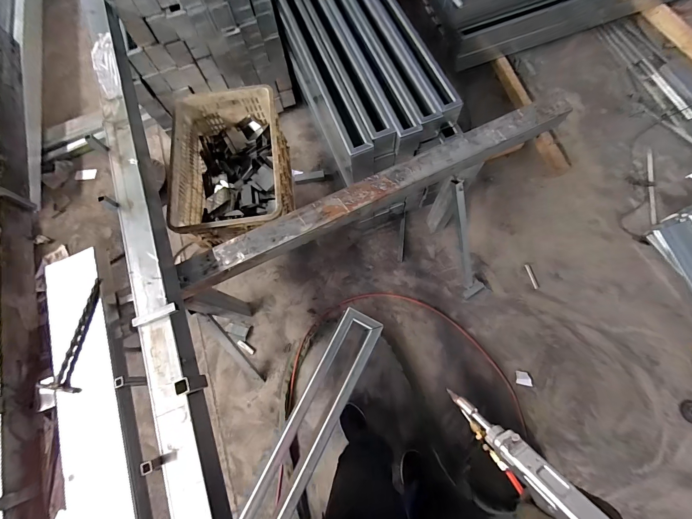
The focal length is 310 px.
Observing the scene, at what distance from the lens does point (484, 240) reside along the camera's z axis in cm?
154.5

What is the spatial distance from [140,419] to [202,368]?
2.170ft

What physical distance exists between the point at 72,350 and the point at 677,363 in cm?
212.9

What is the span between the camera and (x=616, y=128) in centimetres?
162.5

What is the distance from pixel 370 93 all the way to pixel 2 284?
3.841ft

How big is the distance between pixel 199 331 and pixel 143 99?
1.08 meters

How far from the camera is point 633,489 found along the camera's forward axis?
3.859 ft

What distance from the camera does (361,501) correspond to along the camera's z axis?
2.189 ft

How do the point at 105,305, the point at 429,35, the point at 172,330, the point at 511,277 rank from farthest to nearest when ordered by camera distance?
the point at 429,35, the point at 511,277, the point at 105,305, the point at 172,330

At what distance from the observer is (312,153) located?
5.582 ft

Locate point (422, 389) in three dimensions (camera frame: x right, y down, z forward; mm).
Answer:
(335, 568, 1350)

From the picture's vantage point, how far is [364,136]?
0.95m

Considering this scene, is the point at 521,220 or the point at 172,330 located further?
the point at 521,220

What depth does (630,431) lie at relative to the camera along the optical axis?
1.23 meters

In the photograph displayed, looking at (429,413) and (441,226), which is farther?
(441,226)

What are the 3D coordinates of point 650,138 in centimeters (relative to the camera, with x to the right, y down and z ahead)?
(158.8, -63.1, 161.4)

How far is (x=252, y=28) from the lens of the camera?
1.30 m

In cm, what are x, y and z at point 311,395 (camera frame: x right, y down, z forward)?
(-6.5, 25.2, 57.5)

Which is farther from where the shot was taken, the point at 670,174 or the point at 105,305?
the point at 670,174

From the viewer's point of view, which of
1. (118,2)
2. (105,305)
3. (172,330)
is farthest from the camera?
(118,2)

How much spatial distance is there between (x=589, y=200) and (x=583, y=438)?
3.529ft

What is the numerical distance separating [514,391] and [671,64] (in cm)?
181.9

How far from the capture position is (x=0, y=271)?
32.26 inches
